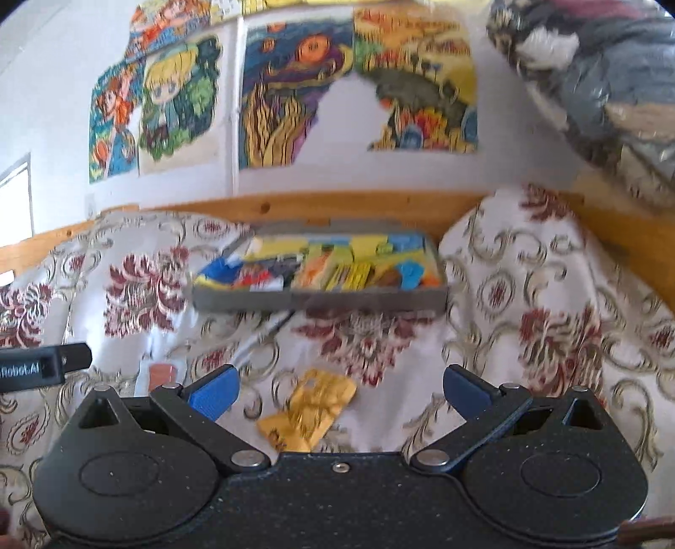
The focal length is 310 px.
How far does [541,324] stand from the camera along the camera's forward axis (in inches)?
10.47

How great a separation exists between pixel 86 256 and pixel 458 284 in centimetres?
58.9

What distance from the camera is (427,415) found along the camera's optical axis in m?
0.282

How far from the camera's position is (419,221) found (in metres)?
0.594

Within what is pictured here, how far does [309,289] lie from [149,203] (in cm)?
62.2

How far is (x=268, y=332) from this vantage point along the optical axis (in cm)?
38.8

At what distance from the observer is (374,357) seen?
33.7 cm

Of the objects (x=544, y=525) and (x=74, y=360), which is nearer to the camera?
(x=544, y=525)

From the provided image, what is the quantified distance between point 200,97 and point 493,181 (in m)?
0.724

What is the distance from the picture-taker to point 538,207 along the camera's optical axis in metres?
0.389

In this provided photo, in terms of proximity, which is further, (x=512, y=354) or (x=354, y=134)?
(x=354, y=134)

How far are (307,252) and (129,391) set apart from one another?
397mm

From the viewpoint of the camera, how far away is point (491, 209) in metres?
0.462

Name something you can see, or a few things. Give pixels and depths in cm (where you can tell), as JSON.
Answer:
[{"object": "grey tray", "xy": [320, 301], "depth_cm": 39.9}, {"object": "pale blue packet", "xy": [161, 375]}, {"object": "wooden rail", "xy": [337, 207], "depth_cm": 60.8}, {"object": "yellow snack packet", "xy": [310, 412], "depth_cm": 28.9}]

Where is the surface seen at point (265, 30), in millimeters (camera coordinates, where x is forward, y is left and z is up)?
(547, 181, 626)

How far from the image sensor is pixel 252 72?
1.929 ft

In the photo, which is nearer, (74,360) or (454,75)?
(74,360)

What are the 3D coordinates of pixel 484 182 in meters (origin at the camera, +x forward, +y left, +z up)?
(0.615, -0.315, 0.239)
